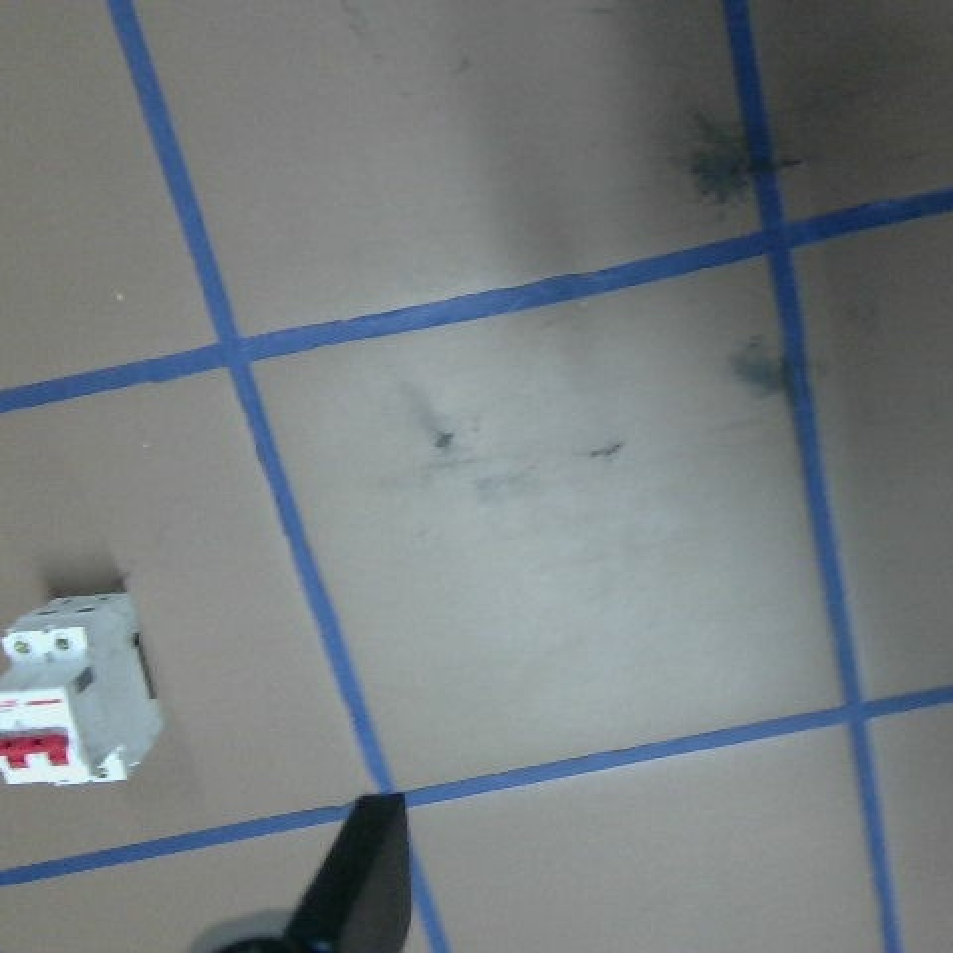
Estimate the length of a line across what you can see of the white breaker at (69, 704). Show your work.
Real size ~ 8.6 cm
Opposite edges: (52, 599), (83, 784)
Apparent size = sqrt((83 - 52)**2 + (784 - 599)**2) = 188 px
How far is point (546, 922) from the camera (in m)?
0.494
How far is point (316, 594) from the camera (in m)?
0.435
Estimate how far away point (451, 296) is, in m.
0.398
